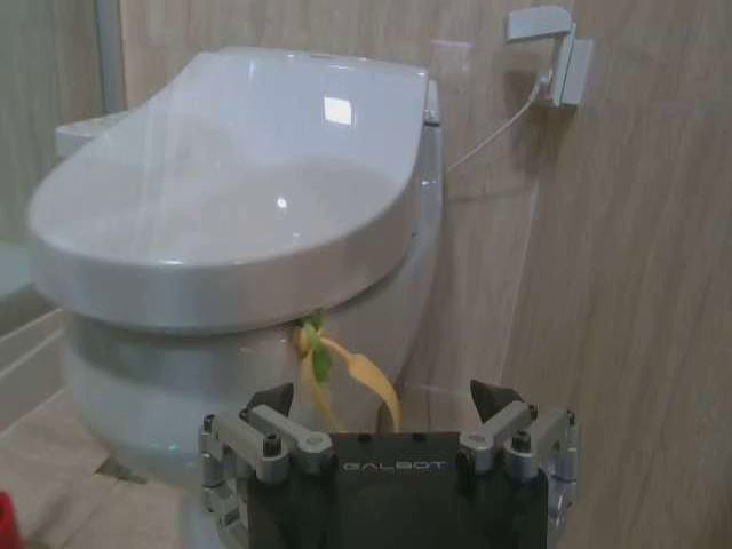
sensor-to-point at (188,122) distance = 17.4 inches
further back: the point at (472,301) or the point at (308,77) = the point at (472,301)
greater camera distance (the point at (475,104), the point at (190,178)) = the point at (475,104)
nearer to lens (the point at (137,215) / the point at (86,174)) = the point at (137,215)
distance the point at (190,178) to the point at (188,122) = 5.4 inches
distance from the point at (475,104) to the point at (86,174) = 27.7 inches
